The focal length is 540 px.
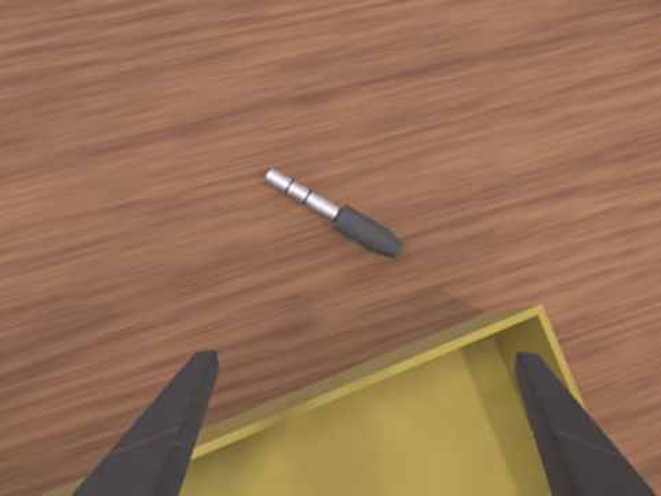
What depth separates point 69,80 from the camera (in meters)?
0.20

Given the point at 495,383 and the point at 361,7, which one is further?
the point at 361,7

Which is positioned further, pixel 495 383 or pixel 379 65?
pixel 379 65

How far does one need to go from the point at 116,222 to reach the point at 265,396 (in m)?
0.08

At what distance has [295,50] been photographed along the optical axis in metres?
0.21

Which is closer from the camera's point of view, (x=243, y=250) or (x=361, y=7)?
(x=243, y=250)

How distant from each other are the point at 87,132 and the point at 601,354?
208mm

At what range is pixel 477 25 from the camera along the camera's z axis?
8.65 inches

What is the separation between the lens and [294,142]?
8.08 inches

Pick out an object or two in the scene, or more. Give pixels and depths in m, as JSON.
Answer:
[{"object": "plug", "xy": [342, 219], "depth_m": 0.191}]

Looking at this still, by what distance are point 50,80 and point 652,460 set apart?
263 mm

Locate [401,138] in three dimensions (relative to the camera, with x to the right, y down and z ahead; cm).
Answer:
(2.8, -4.3, 20.9)

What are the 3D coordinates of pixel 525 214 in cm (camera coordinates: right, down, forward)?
(7.7, -1.3, 20.7)

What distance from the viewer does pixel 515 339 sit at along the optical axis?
0.574 feet

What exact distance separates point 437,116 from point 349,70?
0.04m

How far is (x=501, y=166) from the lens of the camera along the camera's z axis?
210 mm

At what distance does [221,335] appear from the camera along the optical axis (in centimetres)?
19.1

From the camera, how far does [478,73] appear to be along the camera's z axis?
0.708ft
